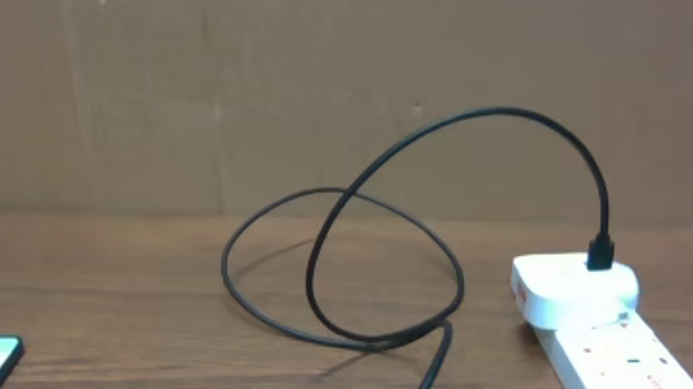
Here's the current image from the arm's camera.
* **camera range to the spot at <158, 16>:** 581 mm.
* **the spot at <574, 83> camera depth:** 583 mm.
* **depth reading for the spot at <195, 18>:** 579 mm.
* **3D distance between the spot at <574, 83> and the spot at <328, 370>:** 348 mm.
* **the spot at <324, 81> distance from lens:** 595 mm.
